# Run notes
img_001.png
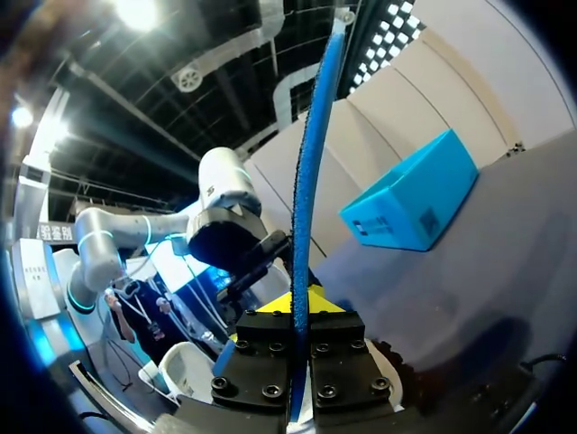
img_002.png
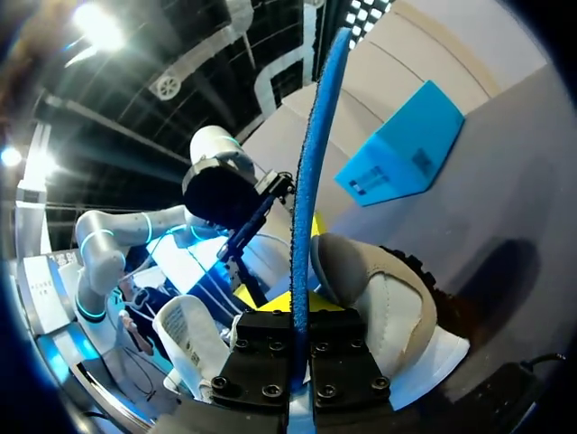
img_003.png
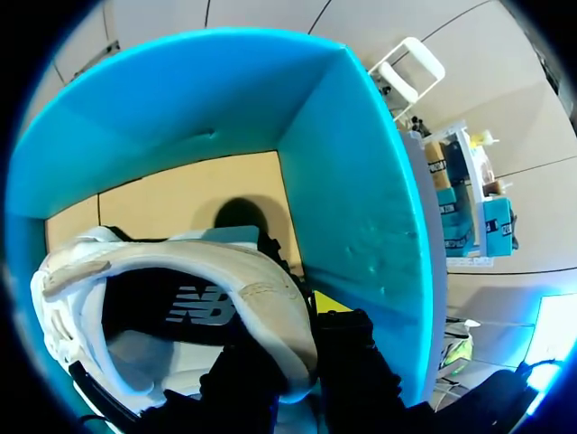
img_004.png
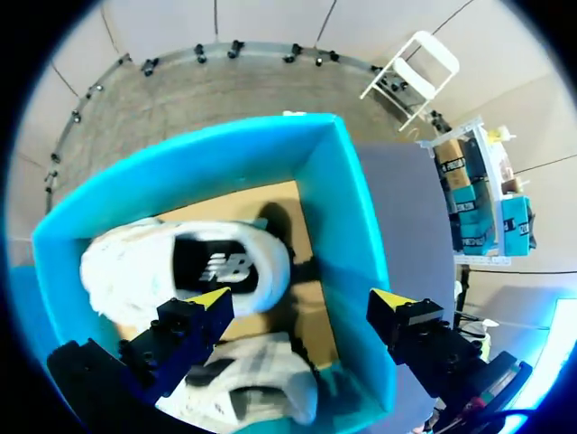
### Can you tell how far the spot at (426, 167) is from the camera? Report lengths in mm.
325mm.

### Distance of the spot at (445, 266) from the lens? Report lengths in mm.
315mm.

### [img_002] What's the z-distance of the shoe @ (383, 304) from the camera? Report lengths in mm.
80mm.

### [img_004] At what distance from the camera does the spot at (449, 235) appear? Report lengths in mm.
327mm.

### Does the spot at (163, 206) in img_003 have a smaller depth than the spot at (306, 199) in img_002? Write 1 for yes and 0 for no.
0

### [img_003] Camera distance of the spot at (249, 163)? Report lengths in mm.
180mm.

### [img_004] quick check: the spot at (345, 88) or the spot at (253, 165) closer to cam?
The spot at (253, 165).

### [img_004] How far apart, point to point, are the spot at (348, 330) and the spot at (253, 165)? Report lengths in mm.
200mm.

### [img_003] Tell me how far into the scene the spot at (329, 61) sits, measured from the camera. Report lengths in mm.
77mm.

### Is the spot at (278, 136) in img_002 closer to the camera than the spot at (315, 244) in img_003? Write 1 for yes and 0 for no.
0

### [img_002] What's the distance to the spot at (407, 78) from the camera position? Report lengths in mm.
1474mm.

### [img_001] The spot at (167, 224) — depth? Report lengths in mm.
509mm.

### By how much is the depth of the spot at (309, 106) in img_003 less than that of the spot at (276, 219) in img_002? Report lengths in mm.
1867mm.

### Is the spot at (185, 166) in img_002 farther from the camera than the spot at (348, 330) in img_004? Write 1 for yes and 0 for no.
1

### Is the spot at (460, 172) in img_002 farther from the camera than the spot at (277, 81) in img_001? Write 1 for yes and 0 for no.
0

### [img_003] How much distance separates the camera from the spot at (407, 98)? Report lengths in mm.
990mm.

